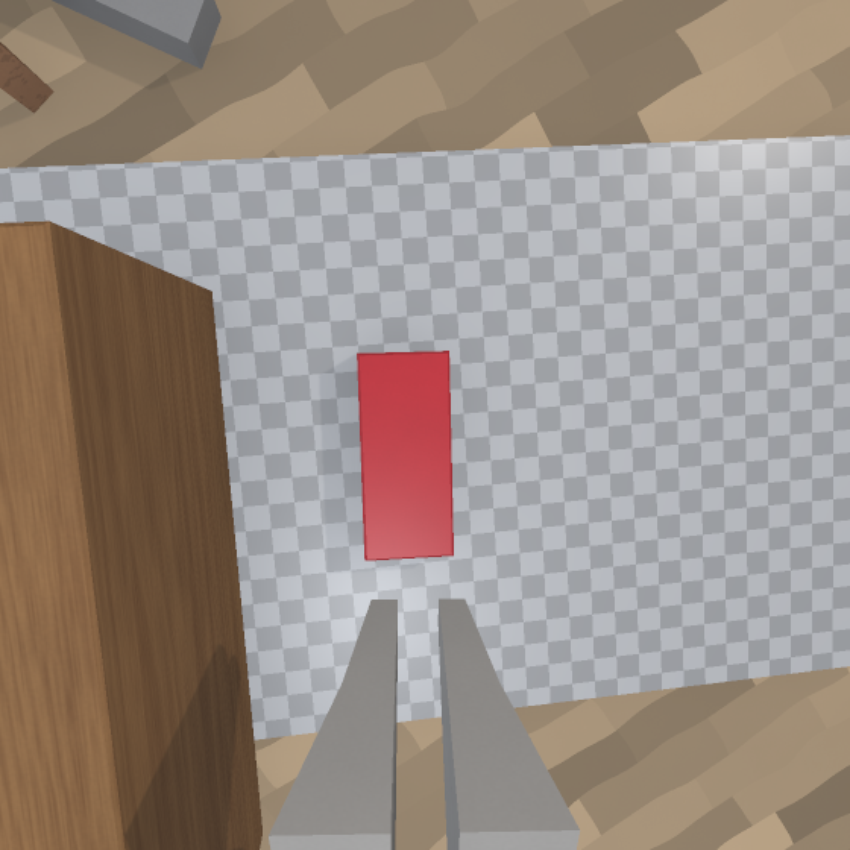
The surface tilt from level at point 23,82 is 90°.
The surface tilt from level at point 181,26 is 0°.
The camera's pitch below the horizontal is 81°.
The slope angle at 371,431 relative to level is 0°.
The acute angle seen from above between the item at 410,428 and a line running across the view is 89°.
